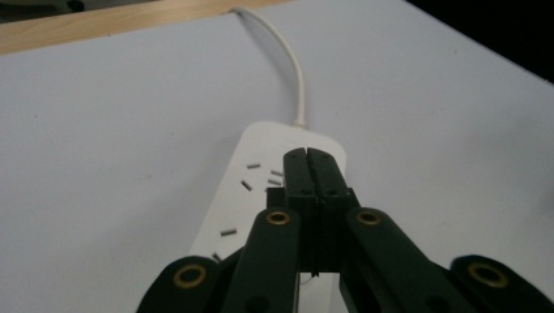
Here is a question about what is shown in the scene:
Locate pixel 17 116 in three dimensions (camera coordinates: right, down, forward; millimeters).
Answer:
(-184, -28, 199)

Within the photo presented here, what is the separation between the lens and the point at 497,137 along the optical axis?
25.6 centimetres

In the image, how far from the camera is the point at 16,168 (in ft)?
0.574

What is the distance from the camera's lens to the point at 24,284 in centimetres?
13.9

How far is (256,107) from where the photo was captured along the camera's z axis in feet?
0.774

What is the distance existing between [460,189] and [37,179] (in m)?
0.289

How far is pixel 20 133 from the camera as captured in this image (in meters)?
0.191

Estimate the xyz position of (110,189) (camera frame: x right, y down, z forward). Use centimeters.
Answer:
(-10.4, 2.1, 17.5)

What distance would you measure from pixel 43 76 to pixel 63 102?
0.124 feet

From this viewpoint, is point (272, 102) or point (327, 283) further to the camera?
point (272, 102)

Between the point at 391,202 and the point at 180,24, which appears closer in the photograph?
the point at 391,202

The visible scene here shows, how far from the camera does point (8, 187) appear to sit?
0.550 ft

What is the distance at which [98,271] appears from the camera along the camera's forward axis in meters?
0.146

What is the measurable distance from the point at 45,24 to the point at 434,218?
41.0 centimetres

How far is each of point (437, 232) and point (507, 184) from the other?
0.291 ft

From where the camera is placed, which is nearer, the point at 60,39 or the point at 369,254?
the point at 369,254

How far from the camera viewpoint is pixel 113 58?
0.251 m

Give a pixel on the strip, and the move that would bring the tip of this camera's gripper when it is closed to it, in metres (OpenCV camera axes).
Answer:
[261,170], offset (-0.018, 0.000, 0.046)
